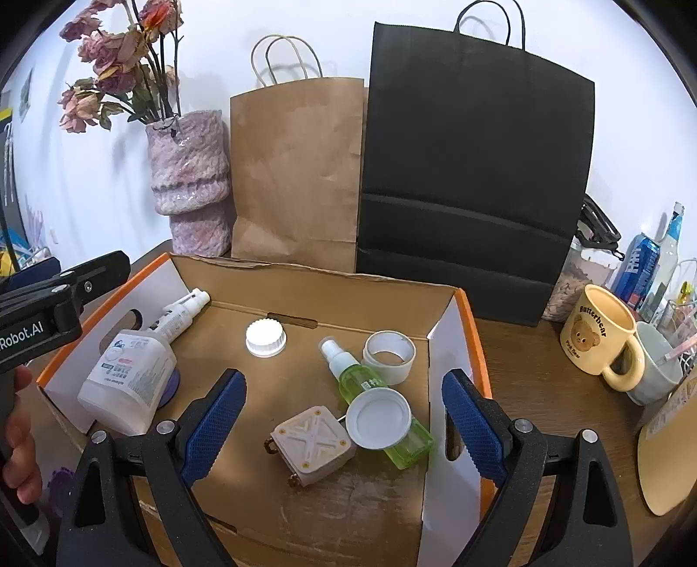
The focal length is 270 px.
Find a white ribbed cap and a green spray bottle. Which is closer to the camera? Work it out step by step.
White ribbed cap: pixel (265, 338), depth ≈ 23.9 cm
Green spray bottle: pixel (356, 380), depth ≈ 18.9 cm
Comparison: 18.9 < 23.9
Answer: green spray bottle
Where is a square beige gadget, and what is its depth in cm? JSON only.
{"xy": [312, 443], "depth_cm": 14.4}
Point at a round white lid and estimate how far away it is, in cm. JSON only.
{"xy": [378, 418], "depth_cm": 15.0}
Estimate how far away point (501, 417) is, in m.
0.072
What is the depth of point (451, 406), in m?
0.099
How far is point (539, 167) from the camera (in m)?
0.193
